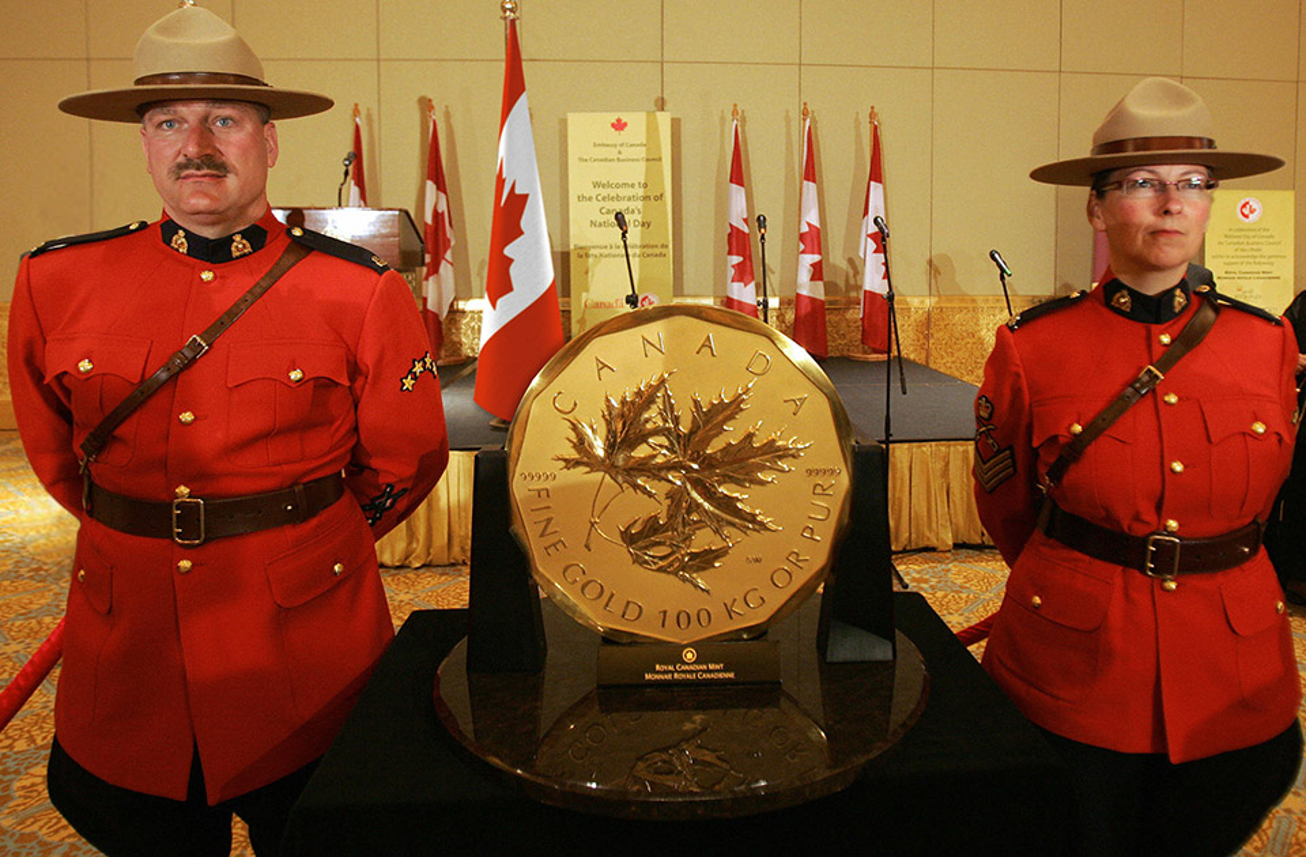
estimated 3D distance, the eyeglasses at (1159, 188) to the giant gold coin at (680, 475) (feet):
3.0
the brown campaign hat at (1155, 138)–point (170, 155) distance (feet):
5.1
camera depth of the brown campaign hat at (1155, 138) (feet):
6.4
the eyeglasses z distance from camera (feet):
6.3
